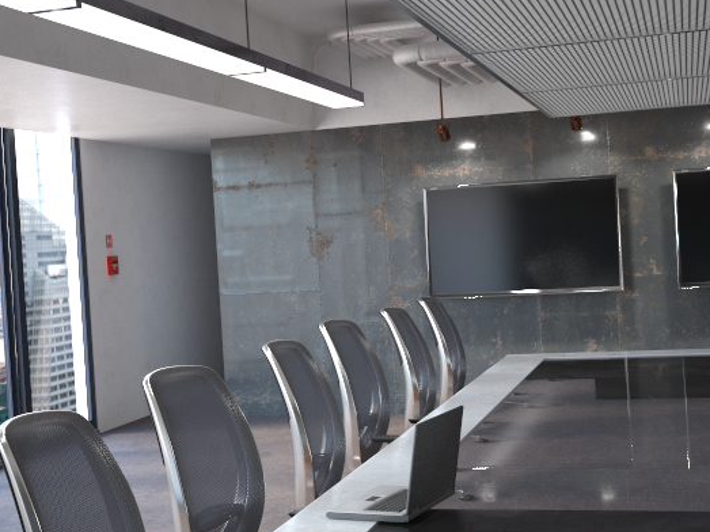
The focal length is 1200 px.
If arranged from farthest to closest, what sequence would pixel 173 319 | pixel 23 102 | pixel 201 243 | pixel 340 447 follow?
pixel 201 243, pixel 173 319, pixel 23 102, pixel 340 447

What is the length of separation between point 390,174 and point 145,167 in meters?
2.57

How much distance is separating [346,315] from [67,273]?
2.45 metres

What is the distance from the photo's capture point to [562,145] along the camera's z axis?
33.1ft

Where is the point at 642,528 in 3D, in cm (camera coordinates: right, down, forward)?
(76, 69, 321)

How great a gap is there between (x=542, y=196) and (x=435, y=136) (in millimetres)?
1074

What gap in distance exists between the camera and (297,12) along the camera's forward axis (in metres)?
9.42

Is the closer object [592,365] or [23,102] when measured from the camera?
[592,365]

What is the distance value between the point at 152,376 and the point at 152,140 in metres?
7.09

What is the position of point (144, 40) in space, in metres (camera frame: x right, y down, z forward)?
(-0.89, -0.96, 5.07)

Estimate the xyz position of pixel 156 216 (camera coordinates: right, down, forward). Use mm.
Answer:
(-1947, -487, 11768)

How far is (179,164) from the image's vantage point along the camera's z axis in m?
12.4

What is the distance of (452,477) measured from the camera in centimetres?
368

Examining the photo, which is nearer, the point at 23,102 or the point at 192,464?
the point at 192,464

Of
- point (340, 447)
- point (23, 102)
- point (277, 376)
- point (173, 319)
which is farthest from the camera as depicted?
point (173, 319)

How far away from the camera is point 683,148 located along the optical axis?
388 inches

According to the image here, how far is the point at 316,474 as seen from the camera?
15.3 feet

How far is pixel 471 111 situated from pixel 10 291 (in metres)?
4.10

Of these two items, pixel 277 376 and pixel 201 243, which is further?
pixel 201 243

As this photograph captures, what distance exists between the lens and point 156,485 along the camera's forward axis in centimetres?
797

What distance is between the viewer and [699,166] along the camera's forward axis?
9.81 metres

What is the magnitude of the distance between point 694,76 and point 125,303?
6226 mm

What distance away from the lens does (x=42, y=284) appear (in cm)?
967
